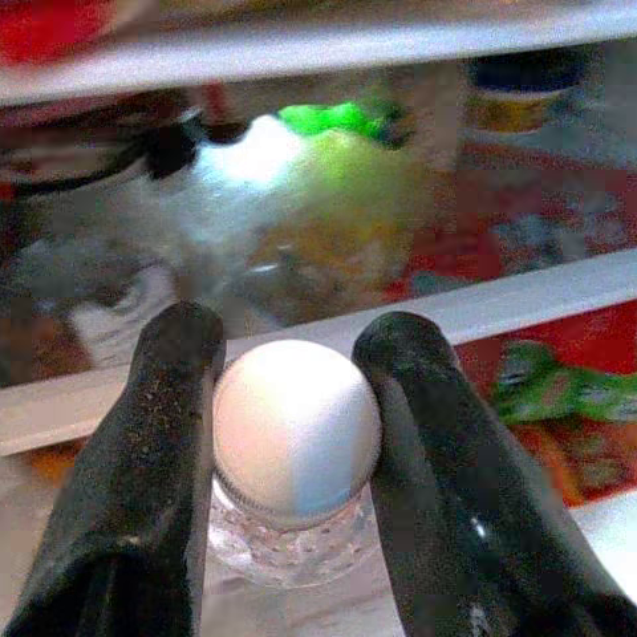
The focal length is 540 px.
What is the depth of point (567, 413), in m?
0.40
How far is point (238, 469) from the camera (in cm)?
8.1
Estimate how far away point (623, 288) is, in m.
0.30
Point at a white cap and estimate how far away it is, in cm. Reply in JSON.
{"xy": [295, 424], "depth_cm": 8.3}
